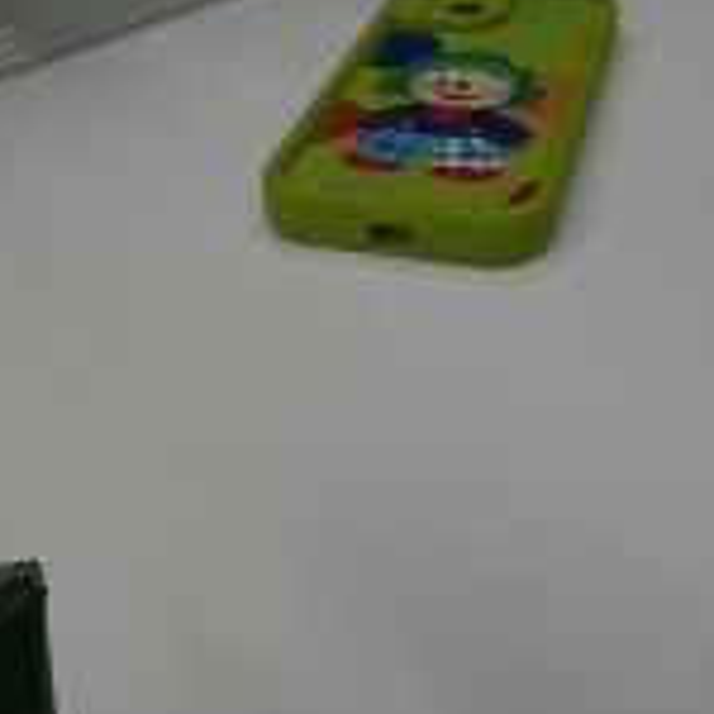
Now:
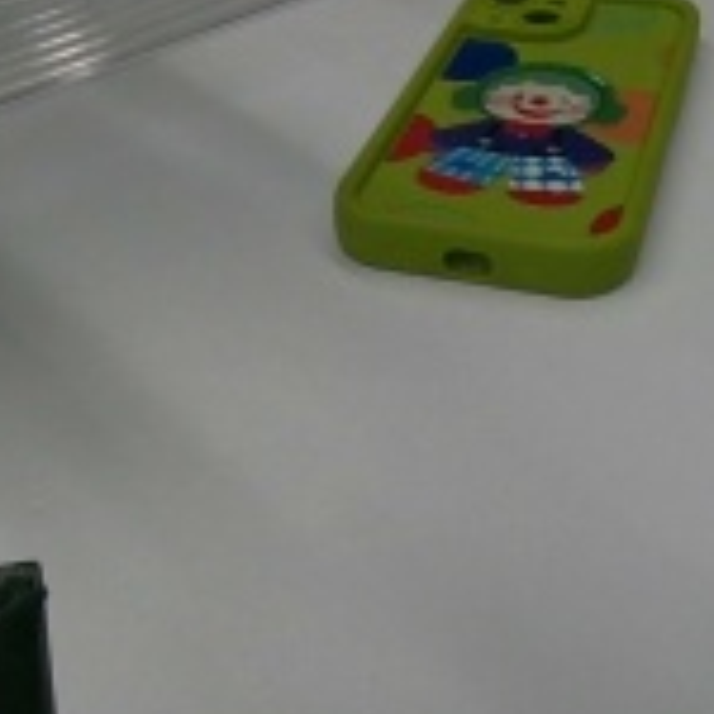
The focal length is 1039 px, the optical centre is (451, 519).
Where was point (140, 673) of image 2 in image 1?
[69, 622]
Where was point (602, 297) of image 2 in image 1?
[522, 267]
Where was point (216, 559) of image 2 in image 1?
[144, 515]
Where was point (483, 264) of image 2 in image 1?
[405, 237]
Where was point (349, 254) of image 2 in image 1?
[277, 231]
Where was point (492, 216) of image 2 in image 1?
[414, 191]
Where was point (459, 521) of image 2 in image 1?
[379, 475]
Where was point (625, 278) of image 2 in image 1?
[544, 248]
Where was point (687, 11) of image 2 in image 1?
[606, 1]
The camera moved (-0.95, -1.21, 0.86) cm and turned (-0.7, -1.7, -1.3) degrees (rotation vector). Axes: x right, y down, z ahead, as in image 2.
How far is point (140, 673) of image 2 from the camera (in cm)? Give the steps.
In image 1: (69, 622)
Lens distortion: small
With the camera's turn undone = (69, 622) rotated by (0.7, 1.7, 1.3) degrees = (102, 600)
Shift in y = 600 - 673 = -73 px
Pixels from centre = 600 - 519 = 81 px
Depth = (focal length * move down - pixels from centre * move ahead) / shift = (1039 * (-1.21) - 81 * 0.86) / (-73) = (-1257.19 - 69.66) / (-73) = -1326.85 / (-73) = 18.2 cm
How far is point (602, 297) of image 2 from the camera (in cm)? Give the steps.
In image 1: (522, 267)
Lens distortion: small
With the camera's turn undone = (522, 267) rotated by (0.7, 1.7, 1.3) degrees = (559, 255)
Shift in x = 559 - 602 = -43 px
Pixels from centre = 559 - 451 = 108 px
Depth = (focal length * move right - pixels from centre * move ahead) / shift = (1039 * (-0.95) - 108 * 0.86) / (-43) = (-987.05 - 92.88) / (-43) = -1079.93 / (-43) = 25.1 cm
